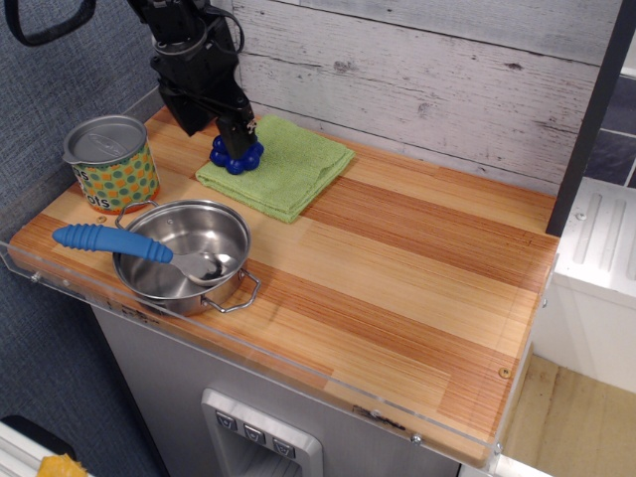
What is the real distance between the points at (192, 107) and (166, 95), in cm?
3.0
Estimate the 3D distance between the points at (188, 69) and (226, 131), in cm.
5.6
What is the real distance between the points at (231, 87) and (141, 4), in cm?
8.8
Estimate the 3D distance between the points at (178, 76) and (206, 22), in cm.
4.6
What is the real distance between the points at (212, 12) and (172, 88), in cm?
7.9
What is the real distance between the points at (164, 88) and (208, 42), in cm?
7.1
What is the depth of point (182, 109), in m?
0.508
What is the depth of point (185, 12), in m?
0.405
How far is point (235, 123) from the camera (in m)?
0.467
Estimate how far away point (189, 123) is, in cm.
52.4
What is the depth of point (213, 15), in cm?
44.0
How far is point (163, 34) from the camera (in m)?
0.418
